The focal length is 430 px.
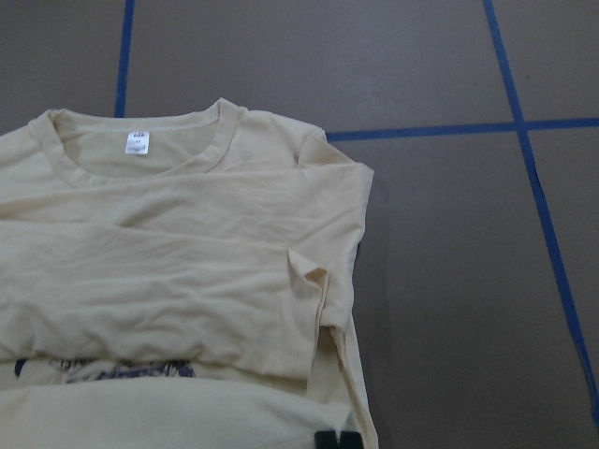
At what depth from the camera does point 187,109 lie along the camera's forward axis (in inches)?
17.09

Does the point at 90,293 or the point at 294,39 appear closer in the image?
the point at 90,293

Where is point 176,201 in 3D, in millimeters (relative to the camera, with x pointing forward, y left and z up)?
(391, 112, 19)

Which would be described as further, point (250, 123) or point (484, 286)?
point (250, 123)

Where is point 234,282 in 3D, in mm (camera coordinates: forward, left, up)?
(367, 56, -50)

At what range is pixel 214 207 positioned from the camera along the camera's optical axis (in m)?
0.39

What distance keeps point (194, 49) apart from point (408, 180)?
0.27 metres

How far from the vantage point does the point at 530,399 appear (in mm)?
334

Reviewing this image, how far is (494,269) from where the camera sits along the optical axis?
37.1 cm

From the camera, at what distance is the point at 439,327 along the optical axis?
354 millimetres

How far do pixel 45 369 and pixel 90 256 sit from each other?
0.309ft

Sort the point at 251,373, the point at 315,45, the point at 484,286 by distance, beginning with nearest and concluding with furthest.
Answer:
the point at 251,373
the point at 484,286
the point at 315,45

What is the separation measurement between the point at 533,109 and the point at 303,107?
0.23 meters

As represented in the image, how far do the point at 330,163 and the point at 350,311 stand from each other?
0.452ft

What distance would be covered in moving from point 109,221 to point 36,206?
7.8cm

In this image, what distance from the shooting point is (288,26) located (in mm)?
469

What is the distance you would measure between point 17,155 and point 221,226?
0.22 meters

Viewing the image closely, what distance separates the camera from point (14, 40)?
46.8 centimetres

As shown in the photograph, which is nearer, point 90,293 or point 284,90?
point 90,293

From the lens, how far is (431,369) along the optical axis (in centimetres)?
34.3

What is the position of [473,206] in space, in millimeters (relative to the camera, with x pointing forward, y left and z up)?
(392, -156, 15)

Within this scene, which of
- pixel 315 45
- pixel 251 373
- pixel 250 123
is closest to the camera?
pixel 251 373

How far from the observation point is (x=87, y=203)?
382 millimetres
